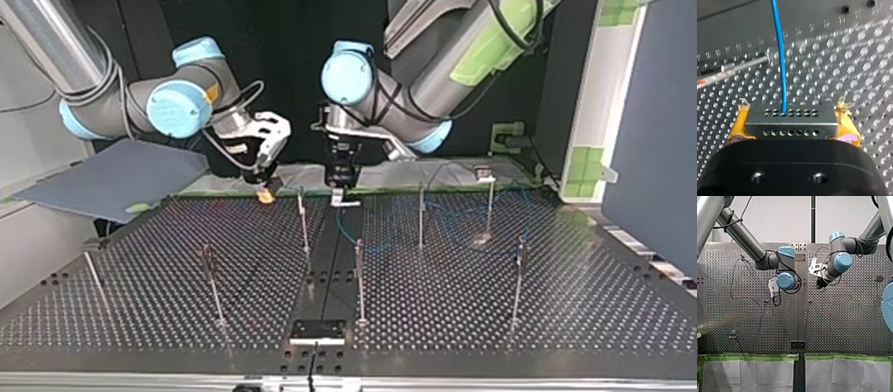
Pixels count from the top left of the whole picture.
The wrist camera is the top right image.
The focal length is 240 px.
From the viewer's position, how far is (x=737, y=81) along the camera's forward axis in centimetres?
39.6

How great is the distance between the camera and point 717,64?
15.69 inches

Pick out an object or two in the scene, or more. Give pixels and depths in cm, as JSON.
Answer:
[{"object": "connector", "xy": [788, 120], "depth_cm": 11.1}]

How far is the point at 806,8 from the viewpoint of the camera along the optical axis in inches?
12.72

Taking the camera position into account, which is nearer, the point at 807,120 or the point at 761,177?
the point at 761,177

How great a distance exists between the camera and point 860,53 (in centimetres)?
31.8

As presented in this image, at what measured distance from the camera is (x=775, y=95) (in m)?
0.38

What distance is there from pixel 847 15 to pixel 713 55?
0.22m

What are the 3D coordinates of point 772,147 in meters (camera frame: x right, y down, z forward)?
(-0.008, 0.017, 0.085)

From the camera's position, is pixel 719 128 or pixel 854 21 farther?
pixel 719 128

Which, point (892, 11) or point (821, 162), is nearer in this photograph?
point (821, 162)

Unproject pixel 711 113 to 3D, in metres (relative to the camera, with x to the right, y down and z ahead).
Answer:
(-0.150, 0.029, 0.437)

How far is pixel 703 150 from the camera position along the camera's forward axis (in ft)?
1.55

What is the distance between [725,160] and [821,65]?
27.6 cm

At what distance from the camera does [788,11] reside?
1.089 ft

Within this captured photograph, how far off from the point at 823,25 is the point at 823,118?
9.30 inches

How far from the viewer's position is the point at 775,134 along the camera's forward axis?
112 mm

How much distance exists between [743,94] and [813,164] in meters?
0.34
